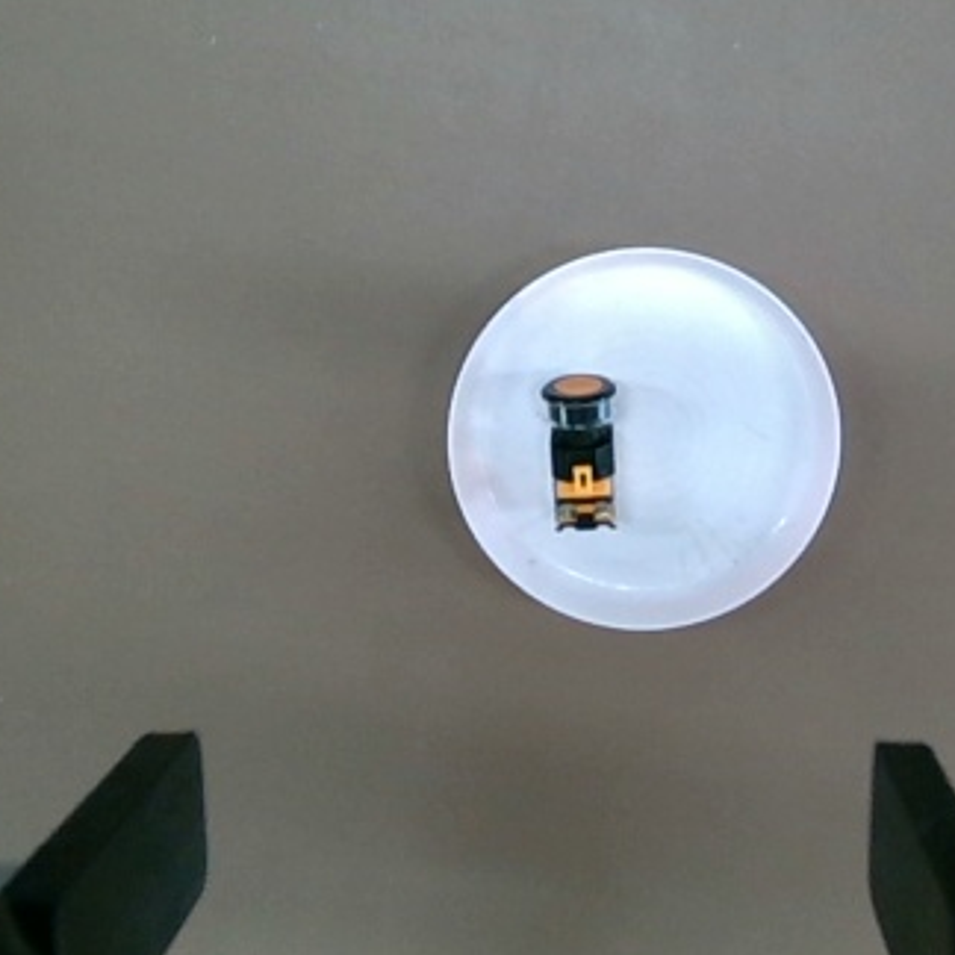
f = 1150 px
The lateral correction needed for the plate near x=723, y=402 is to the right.
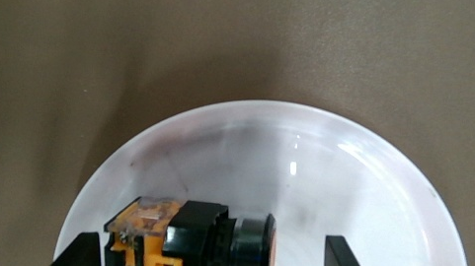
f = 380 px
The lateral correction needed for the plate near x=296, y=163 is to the right.
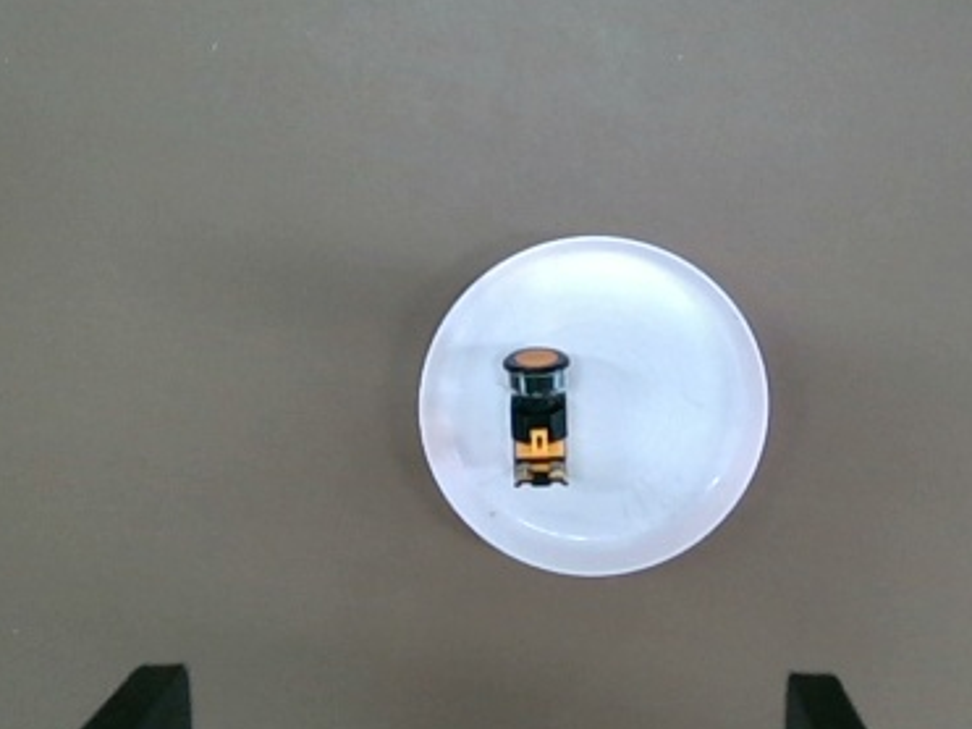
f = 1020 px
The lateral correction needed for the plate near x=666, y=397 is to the right.
